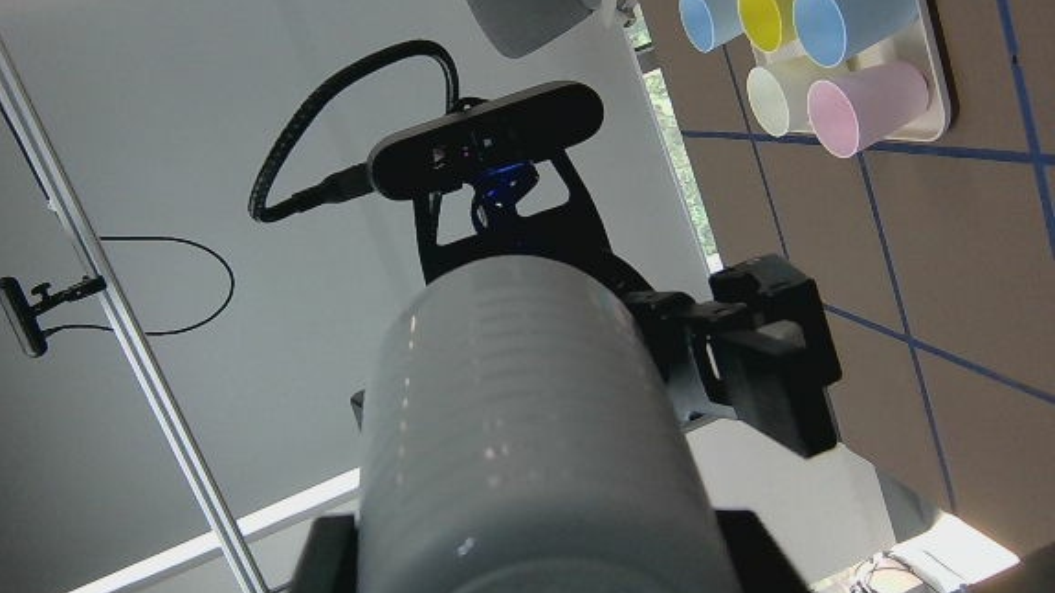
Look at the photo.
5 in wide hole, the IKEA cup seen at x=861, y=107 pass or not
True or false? True
